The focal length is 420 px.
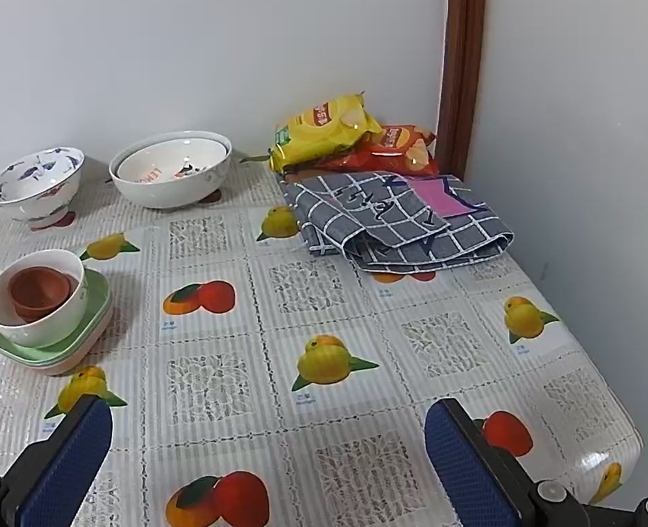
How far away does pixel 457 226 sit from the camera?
21.51 inches

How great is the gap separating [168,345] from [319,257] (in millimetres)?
213

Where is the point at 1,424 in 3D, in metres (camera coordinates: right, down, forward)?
(-0.317, 0.159, 0.308)

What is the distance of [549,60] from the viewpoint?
1.757 feet

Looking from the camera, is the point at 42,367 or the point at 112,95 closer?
the point at 42,367

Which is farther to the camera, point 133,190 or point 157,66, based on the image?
point 157,66

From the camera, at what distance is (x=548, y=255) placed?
2.087ft

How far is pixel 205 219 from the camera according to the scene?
573 millimetres

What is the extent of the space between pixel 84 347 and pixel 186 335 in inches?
4.30

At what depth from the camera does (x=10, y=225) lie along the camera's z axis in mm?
578

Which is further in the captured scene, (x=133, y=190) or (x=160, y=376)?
(x=133, y=190)

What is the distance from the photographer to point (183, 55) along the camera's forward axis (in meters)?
0.62

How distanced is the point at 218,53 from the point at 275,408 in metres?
0.57

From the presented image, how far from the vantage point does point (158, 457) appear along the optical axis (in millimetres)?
314

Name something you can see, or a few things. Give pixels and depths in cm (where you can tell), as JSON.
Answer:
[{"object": "blue-patterned bowl", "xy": [38, 186]}, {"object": "white bowl", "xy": [55, 316], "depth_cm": 34.2}, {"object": "folded grey checked cloth", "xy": [398, 223], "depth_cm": 54.9}]

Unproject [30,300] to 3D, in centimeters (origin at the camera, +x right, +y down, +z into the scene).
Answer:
(-31.3, 3.7, 37.5)

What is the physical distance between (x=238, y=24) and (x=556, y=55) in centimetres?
50.9

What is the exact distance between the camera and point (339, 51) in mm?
692
